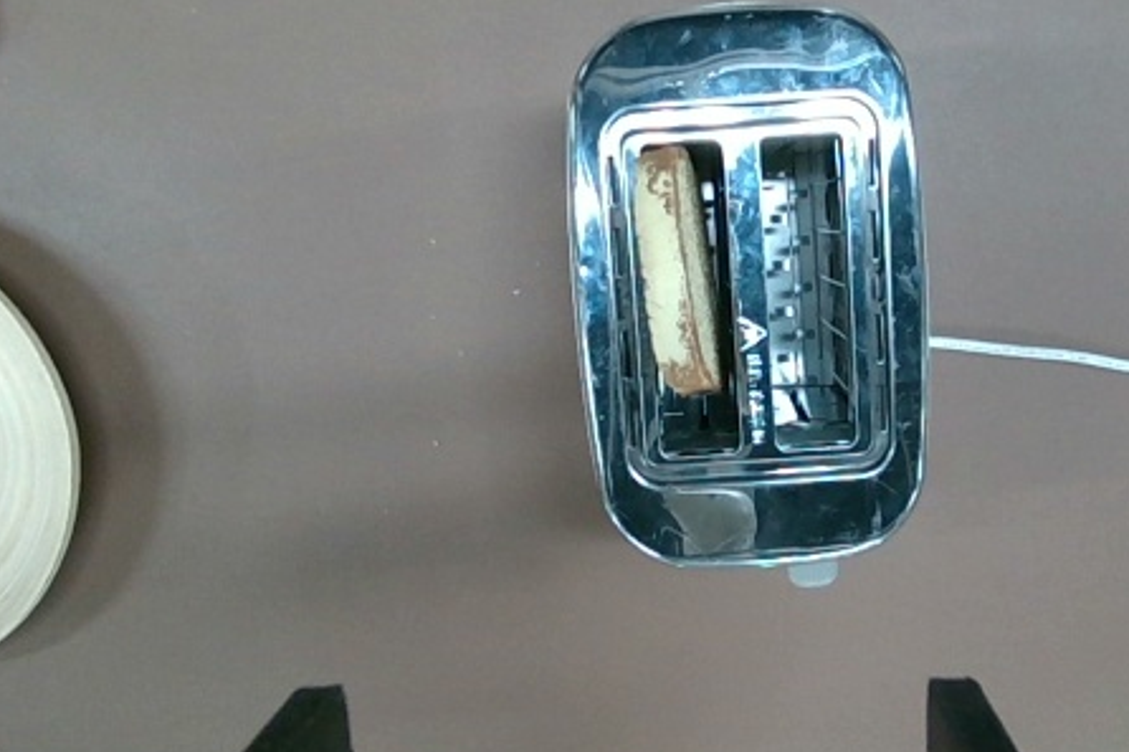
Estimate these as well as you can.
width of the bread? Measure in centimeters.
2.9cm.
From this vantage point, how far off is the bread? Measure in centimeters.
40.8cm.
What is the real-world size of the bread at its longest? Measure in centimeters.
10.7cm.
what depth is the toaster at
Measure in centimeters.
43.9cm.
